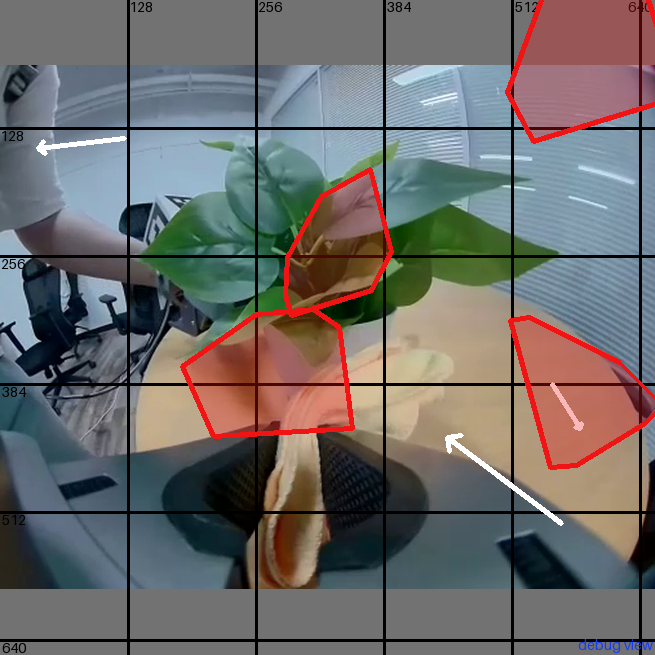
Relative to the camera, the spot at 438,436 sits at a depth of six inches.
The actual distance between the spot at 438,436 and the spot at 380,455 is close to five inches.
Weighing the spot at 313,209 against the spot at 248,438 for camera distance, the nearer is the spot at 248,438.
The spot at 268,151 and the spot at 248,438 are six inches apart.
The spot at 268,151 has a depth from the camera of three inches.
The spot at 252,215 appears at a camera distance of four inches.
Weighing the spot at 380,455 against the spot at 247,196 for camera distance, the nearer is the spot at 380,455.
